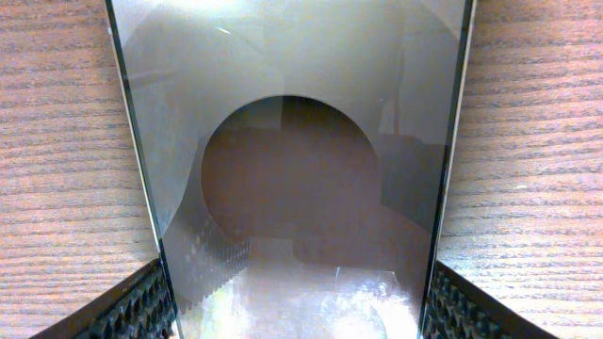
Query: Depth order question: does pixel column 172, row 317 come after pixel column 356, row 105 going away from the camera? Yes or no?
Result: Yes.
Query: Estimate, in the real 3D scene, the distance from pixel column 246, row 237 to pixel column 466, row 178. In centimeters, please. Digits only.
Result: 6.4
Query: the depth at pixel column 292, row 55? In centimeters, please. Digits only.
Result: 7.2
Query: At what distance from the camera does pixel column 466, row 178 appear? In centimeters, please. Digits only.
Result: 8.3
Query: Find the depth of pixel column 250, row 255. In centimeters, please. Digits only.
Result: 9.1
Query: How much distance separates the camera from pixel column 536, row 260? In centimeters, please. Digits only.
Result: 9.1
